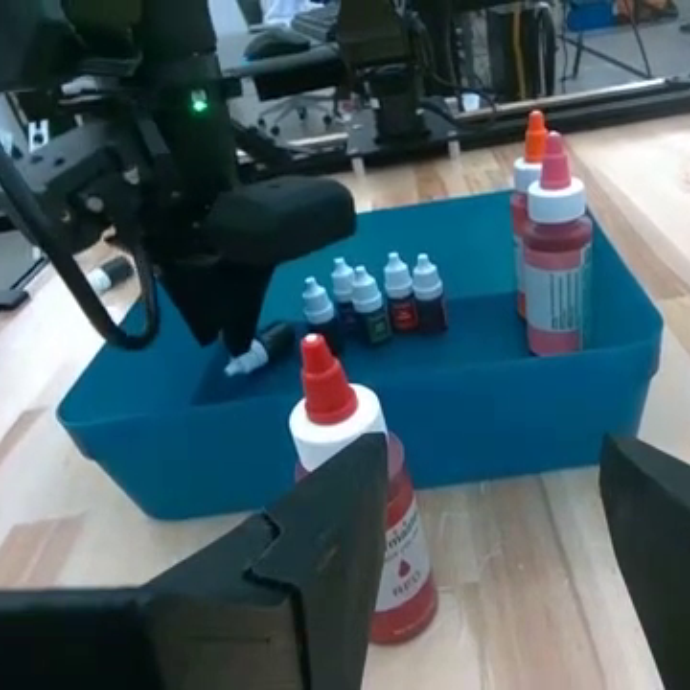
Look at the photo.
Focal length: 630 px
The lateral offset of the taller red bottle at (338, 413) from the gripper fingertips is 3.8 centimeters left.
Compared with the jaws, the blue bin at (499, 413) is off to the right.
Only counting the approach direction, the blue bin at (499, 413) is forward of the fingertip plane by 13.1 centimeters.
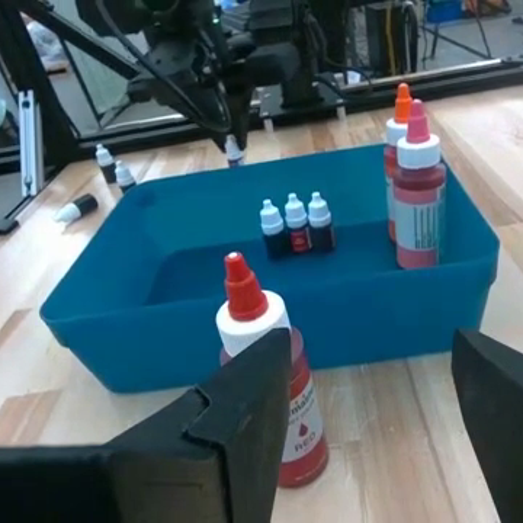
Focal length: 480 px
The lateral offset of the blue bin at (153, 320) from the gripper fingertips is 9.8 centimeters left.
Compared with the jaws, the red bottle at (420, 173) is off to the right.
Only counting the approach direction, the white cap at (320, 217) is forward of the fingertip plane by 26.3 centimeters.
